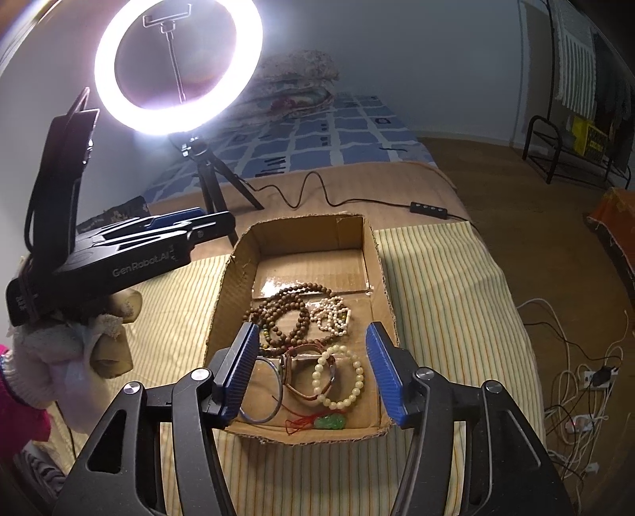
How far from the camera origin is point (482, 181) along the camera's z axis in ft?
3.261

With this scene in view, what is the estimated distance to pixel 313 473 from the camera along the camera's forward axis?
171mm

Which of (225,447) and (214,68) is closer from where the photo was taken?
(225,447)

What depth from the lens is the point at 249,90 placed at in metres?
0.853

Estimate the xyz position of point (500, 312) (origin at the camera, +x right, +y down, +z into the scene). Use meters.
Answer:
(0.245, 0.064, 0.245)

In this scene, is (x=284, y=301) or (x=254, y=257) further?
(x=254, y=257)

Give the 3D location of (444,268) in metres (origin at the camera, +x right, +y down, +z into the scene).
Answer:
(0.179, 0.007, 0.297)

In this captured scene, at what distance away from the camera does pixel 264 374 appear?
246mm

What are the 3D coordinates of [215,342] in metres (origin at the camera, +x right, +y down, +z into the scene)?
(-0.100, 0.081, 0.229)

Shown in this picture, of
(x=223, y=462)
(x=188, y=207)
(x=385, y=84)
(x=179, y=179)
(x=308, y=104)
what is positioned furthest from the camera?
(x=385, y=84)

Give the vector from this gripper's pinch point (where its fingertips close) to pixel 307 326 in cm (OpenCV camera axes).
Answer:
(-0.7, 3.7, 15.0)

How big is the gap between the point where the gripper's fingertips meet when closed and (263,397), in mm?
154

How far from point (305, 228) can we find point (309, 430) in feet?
0.818

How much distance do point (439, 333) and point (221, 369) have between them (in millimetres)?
247

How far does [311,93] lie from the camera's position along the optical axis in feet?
2.878

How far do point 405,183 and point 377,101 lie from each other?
0.925 meters

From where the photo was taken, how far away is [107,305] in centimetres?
11.3

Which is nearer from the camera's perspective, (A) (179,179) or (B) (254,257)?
(B) (254,257)

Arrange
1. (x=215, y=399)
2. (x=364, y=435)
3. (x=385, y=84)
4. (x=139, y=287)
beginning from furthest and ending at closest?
(x=385, y=84)
(x=139, y=287)
(x=364, y=435)
(x=215, y=399)

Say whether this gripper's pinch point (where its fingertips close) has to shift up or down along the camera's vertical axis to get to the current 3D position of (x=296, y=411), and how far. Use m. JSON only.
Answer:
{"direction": "down", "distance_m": 0.112}

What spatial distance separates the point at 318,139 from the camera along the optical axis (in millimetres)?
731

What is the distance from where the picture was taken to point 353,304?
11.40 inches

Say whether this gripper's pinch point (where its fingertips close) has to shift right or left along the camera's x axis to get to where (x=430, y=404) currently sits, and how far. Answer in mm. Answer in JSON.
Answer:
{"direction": "right", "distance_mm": 36}

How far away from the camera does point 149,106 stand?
0.239 metres

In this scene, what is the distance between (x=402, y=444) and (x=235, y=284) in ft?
0.860

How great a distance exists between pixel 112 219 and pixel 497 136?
7.103 feet

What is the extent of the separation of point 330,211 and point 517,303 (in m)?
0.646
